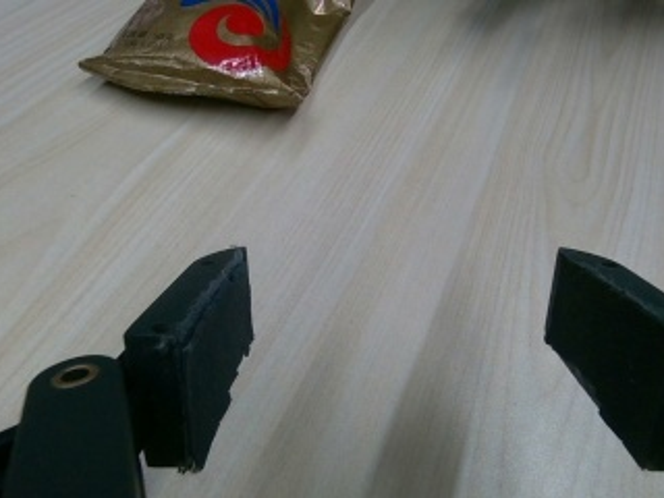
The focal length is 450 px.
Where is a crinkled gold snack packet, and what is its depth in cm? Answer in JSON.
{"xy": [237, 50], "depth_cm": 18.6}
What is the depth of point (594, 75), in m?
0.232
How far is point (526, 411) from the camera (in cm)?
13.1
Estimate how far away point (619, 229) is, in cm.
17.4
